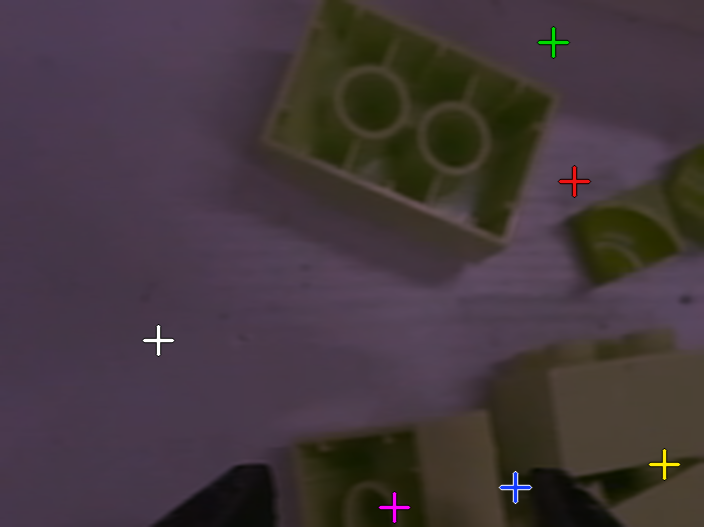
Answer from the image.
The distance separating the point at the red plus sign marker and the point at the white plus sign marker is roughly 0.090 m.
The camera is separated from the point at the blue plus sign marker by 0.183 m.
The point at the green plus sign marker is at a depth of 0.214 m.
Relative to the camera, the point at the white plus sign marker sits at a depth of 0.191 m.
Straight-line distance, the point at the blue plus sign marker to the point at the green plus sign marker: 0.094 m.
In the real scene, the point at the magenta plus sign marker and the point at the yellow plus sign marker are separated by 0.050 m, point to point.
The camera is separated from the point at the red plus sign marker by 0.210 m.
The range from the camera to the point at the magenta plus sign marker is 0.167 m.
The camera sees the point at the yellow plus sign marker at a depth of 0.175 m.
